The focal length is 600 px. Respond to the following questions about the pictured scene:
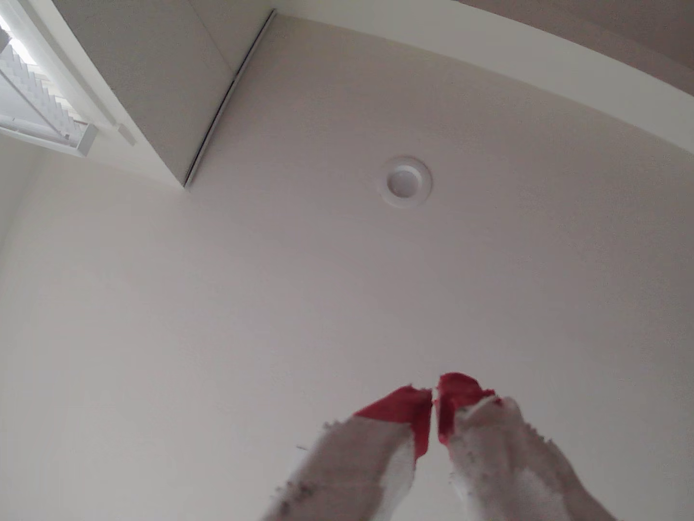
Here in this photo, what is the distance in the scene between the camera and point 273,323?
0.596 meters

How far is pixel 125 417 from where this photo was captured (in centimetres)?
59.0

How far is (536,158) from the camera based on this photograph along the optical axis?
1.998 ft

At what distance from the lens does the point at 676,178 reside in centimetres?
59.2

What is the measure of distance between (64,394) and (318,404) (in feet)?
1.004

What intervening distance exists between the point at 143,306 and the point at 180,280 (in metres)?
0.053

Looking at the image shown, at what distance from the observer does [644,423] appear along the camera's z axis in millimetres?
539

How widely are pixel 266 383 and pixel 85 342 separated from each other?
22.4 centimetres

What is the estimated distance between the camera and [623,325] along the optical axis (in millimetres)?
563

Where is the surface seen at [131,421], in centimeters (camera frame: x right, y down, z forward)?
(-23.9, 17.4, 58.8)

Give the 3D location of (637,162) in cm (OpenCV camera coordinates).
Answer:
(32.7, -11.4, 60.0)

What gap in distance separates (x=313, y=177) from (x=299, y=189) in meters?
0.020

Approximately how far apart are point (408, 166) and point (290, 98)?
0.517ft

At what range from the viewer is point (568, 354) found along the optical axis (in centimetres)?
56.4

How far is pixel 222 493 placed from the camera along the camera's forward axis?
564mm

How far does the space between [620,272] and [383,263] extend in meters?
0.252

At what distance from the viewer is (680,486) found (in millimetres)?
518

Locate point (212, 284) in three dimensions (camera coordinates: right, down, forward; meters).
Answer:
(-0.142, 0.025, 0.611)
